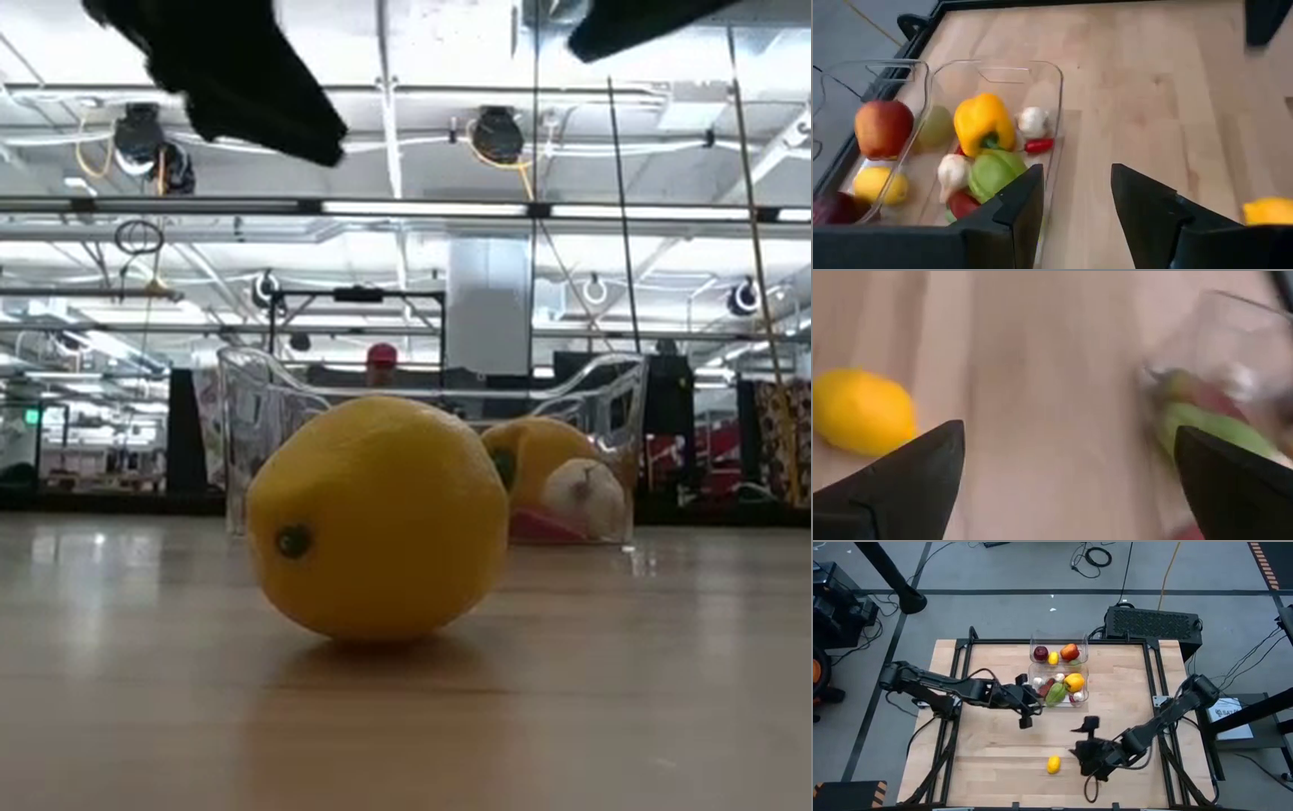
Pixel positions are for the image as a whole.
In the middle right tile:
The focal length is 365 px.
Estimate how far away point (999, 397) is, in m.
0.307
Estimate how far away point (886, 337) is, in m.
0.289
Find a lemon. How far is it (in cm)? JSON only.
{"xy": [861, 410], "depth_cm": 21.4}
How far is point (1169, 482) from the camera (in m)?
0.340
